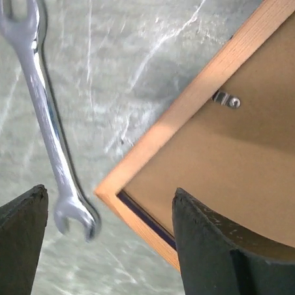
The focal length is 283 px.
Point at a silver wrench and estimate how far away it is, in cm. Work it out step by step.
Pixel: (44, 118)
Opposite edges: (22, 18), (73, 218)
Size in the image = sqrt((73 - 22)**2 + (218 - 18)**2) = 206 px
Actual size ~ 17.7 cm
Distance from the camera = focal length * actual size / size in the image = 283 * 17.7 / 206 = 24.3 cm
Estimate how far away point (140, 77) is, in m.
0.20
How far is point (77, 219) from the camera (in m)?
0.27
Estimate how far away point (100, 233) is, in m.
0.28
